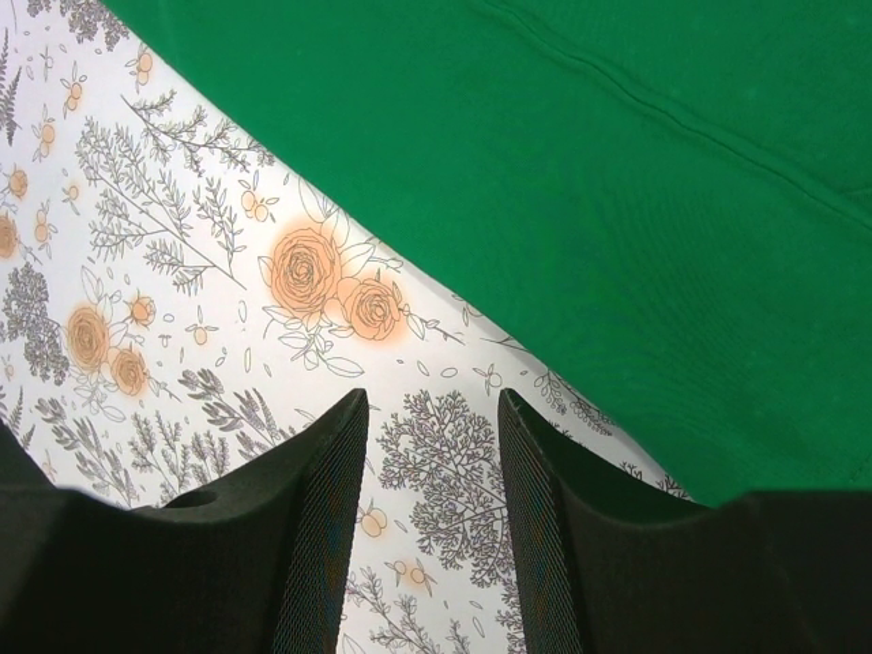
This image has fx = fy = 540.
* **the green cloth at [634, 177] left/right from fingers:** 66mm to the right.
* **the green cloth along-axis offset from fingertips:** 71mm.
